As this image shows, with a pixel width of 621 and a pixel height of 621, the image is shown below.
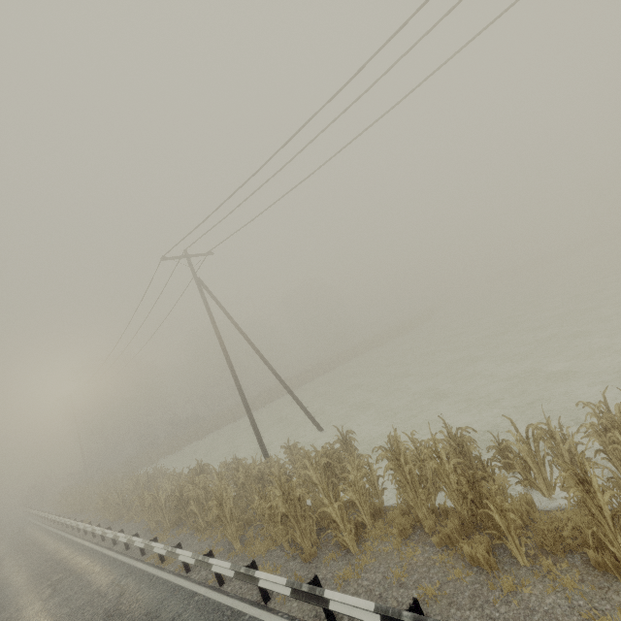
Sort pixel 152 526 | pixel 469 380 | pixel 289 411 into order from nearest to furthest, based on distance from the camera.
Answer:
pixel 152 526 → pixel 469 380 → pixel 289 411

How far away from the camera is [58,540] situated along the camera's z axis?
62.0ft

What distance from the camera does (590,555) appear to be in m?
4.55

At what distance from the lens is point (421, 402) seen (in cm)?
1686

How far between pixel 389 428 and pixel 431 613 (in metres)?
10.4

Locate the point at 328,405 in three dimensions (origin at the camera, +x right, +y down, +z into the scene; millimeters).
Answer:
(1531, 8069, 26484)

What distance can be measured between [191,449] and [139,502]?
22669 millimetres

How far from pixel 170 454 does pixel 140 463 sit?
10.3 feet

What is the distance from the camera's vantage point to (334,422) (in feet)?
67.7

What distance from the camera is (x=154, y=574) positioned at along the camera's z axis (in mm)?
9734

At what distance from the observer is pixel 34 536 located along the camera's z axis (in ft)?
76.5

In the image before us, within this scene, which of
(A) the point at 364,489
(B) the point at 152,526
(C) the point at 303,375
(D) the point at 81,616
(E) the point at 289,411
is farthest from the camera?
(C) the point at 303,375

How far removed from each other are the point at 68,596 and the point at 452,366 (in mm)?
21703

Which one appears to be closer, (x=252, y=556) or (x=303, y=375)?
(x=252, y=556)

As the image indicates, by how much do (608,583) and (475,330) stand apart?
2777 cm

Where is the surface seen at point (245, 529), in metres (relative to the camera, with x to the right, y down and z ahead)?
(-2.13, 7.22, 10.25)

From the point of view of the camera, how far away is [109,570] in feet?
37.8

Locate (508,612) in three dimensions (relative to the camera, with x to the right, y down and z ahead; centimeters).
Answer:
(287, 437, 448)

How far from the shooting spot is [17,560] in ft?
60.2

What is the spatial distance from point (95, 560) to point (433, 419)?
15632 millimetres

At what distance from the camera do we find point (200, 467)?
15.3 metres

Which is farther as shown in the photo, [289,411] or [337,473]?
[289,411]

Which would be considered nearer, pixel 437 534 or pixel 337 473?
pixel 437 534
